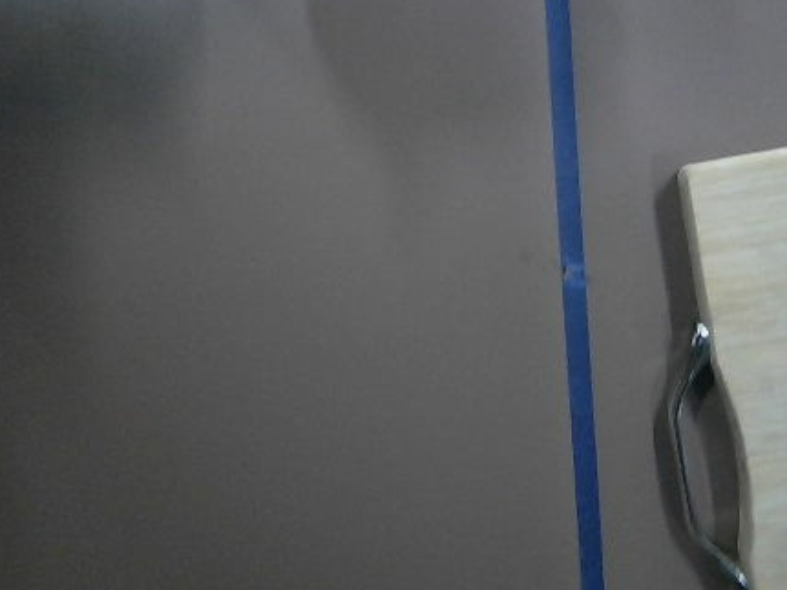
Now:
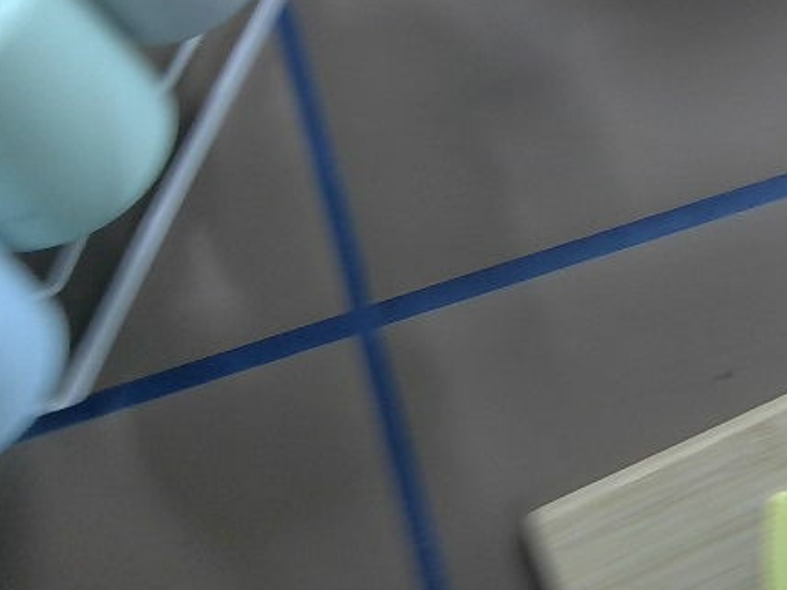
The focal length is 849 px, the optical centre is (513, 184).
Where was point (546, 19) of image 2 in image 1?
out of view
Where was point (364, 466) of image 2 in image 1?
[523, 86]
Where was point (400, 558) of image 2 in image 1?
[540, 180]
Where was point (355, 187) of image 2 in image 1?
out of view
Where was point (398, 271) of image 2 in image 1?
out of view
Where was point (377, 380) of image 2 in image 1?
[553, 6]
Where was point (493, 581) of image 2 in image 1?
[624, 223]
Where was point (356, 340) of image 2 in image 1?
out of view
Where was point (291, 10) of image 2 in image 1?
out of view
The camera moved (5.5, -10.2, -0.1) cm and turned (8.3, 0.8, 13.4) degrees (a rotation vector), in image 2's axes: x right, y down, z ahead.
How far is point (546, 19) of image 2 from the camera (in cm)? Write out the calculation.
Same point in image 1: out of view, so can't triangulate
Estimated depth: about 36.3 cm
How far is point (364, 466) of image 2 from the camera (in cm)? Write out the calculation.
Same point in image 1: (523, 86)
Lens distortion: small
With the camera's turn undone = (523, 86) rotated by (-8.3, -0.8, -13.4) degrees = (503, 210)
Parallax in y = 210 - 466 = -256 px
Pixels from centre = 210 - 184 = 26 px
Depth = (focal length * move down - pixels from centre * move ahead) / parallax = (849 * (-10.2) - 26 * (-0.1)) / (-256) = (-8659.8 - (-2.6)) / (-256) = -8657.2 / (-256) = 33.8 cm
